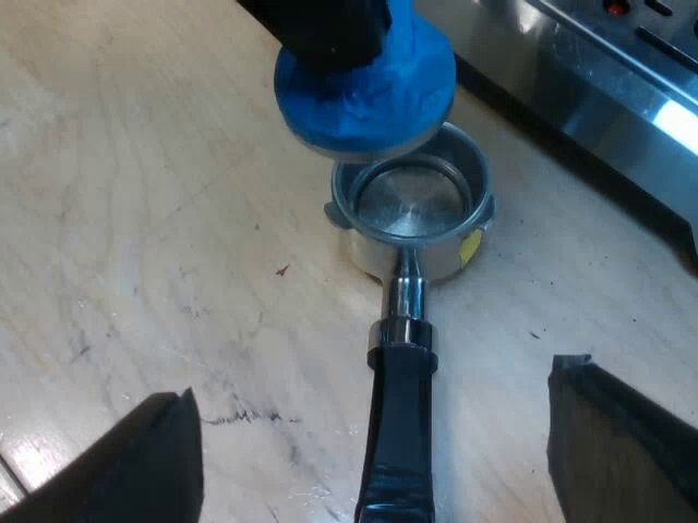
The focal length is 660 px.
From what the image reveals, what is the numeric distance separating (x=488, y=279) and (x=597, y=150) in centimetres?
6.6

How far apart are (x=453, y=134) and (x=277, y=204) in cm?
8.2

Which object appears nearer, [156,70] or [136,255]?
[136,255]

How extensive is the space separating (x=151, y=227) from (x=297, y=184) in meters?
0.07

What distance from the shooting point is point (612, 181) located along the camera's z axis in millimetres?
289

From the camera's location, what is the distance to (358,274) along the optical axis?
0.901 feet

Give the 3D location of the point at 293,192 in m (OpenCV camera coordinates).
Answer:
(-0.028, -0.036, 0.291)

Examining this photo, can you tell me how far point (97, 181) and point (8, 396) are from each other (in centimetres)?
9.7

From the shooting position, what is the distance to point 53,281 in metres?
0.27

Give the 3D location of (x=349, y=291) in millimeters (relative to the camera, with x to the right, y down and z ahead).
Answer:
(-4, 7, 271)

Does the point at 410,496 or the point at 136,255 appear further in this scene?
the point at 136,255

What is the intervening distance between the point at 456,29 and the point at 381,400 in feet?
0.52

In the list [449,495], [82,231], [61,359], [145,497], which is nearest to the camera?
[145,497]

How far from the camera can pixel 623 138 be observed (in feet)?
0.83

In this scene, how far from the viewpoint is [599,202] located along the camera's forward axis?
28.8cm

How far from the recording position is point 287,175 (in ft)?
0.97

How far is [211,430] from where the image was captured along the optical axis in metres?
0.25

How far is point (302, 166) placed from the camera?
29.7 centimetres

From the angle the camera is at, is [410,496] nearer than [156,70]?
Yes

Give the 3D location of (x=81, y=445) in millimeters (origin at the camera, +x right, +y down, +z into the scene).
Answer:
(-102, 63, 247)

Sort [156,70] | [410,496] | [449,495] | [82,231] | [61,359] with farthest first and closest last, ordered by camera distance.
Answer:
[156,70] → [82,231] → [61,359] → [449,495] → [410,496]

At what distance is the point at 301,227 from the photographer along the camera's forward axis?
0.28 meters

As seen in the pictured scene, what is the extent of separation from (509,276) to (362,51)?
0.474ft
